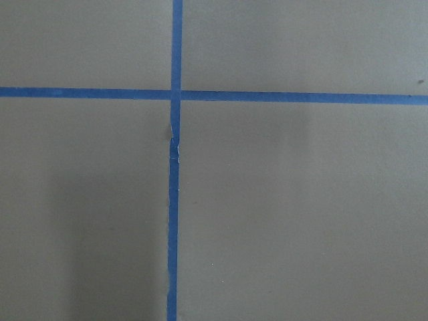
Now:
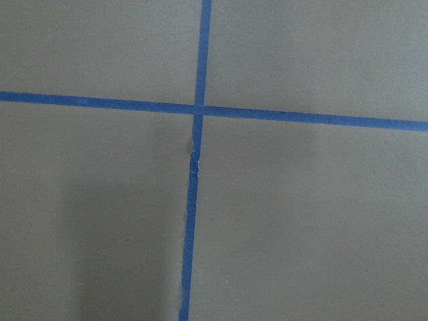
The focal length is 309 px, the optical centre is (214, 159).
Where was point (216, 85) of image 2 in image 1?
[192, 68]
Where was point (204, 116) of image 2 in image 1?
[182, 101]
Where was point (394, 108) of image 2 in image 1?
[372, 83]
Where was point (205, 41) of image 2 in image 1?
[178, 25]
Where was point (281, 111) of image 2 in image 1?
[259, 92]
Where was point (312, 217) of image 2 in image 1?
[295, 196]
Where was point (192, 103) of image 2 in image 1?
[169, 88]
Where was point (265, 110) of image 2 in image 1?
[242, 91]
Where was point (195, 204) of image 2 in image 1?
[177, 189]
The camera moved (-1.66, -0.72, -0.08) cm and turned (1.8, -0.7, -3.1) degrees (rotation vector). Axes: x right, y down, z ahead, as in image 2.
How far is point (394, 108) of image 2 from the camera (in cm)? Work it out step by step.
Same point in image 1: (372, 83)
Lens distortion: small
With the camera's turn undone = (372, 83) rotated by (-1.8, 0.7, 3.1) degrees = (379, 101)
Shift in x = 379 - 394 = -15 px
Pixels from centre = 379 - 214 = 165 px
Depth = (focal length * move right - pixels from centre * move ahead) / shift = (309 * (-1.66) - 165 * (-0.08)) / (-15) = (-512.94 - (-13.2)) / (-15) = -499.74 / (-15) = 33.3 cm
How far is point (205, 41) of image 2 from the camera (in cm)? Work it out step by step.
Same point in image 1: (178, 25)
Lens distortion: small
With the camera's turn undone = (178, 25) rotated by (-1.8, 0.7, 3.1) degrees = (189, 35)
Shift in x = 189 - 205 = -16 px
Pixels from centre = 189 - 214 = -25 px
Depth = (focal length * move right - pixels from centre * move ahead) / shift = (309 * (-1.66) - (-25) * (-0.08)) / (-16) = (-512.94 - 2) / (-16) = -514.94 / (-16) = 32.2 cm
